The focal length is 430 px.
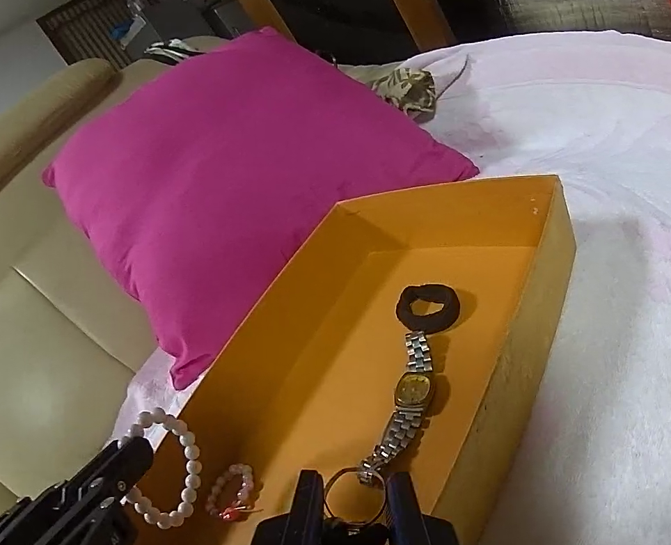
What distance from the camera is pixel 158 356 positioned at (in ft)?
1.50

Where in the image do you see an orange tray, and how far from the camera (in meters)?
(551,271), 0.220 meters

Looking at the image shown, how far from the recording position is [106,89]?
672mm

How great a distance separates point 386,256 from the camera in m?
0.38

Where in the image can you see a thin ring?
(353, 493)

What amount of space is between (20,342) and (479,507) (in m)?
0.52

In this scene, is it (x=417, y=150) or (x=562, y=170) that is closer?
(x=562, y=170)

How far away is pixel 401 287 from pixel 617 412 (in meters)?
0.19

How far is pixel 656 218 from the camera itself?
24.9cm

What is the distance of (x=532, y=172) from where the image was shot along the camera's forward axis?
0.39m

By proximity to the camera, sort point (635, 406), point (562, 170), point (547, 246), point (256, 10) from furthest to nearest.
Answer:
point (256, 10) > point (562, 170) > point (547, 246) > point (635, 406)

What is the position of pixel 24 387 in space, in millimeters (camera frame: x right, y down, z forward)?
(-377, 114, 403)

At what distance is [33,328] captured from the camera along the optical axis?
1.394 feet

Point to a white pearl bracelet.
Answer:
[172,472]

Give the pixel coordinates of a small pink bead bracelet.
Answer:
[231,490]

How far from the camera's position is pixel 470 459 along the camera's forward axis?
149 millimetres

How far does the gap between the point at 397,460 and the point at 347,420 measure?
0.05 m

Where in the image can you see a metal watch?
(412, 399)

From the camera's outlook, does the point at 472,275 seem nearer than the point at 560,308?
No

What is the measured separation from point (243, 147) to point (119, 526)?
354mm

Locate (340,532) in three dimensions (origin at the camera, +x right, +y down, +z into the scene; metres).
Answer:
(0.001, 0.074, 0.106)

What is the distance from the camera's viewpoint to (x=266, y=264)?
0.39 meters

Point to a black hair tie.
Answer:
(429, 307)
